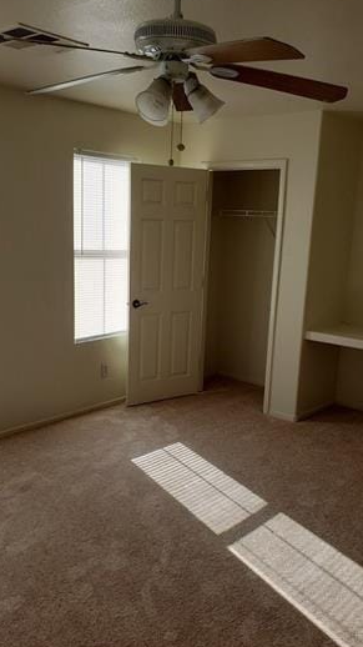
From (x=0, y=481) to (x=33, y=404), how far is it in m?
0.89

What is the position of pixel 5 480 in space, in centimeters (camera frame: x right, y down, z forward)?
(-111, 98, 328)

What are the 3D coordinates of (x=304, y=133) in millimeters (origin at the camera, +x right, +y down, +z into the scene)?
(938, -1444, 4018)

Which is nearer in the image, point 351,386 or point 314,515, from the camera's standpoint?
point 314,515

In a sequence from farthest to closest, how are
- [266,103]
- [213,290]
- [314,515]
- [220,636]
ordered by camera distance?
[213,290]
[266,103]
[314,515]
[220,636]

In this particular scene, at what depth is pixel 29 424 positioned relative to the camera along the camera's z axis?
13.4 ft

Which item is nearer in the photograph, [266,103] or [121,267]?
[266,103]

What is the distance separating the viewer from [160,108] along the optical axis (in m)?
2.13

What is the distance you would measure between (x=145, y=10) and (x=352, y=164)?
280cm

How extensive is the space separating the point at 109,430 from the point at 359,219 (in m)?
2.79

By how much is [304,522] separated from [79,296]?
2461 millimetres

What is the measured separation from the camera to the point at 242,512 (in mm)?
3024

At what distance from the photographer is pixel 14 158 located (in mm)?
3679

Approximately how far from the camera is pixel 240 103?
3.76 m

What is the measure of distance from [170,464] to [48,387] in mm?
1229

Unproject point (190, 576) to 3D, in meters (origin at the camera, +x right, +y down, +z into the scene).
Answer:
(0.04, 1.21, 2.48)

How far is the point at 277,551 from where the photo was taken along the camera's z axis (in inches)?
106

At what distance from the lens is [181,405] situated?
471 cm

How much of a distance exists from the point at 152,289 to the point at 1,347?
1.37 metres

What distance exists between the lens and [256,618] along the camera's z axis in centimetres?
223

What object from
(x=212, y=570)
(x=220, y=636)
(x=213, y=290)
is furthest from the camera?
(x=213, y=290)

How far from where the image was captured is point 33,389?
406 centimetres

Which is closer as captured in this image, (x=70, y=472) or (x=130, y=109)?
(x=70, y=472)
